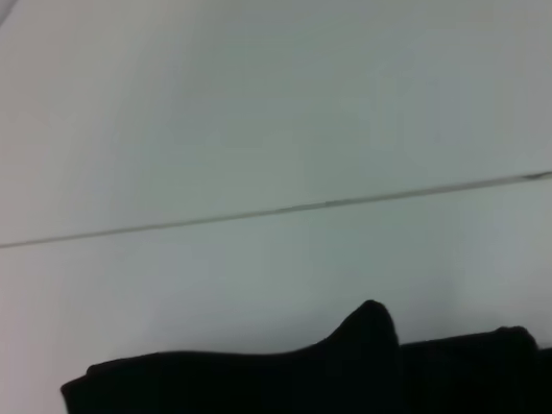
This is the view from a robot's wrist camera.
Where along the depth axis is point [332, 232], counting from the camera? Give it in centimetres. 35.2 cm.
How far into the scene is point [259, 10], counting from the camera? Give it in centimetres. 55.2 cm.
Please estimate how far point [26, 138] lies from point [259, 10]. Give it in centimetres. 26.3 cm.
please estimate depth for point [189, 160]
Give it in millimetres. 467 mm.
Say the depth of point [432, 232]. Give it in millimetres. 317 mm.
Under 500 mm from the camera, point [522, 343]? Yes.
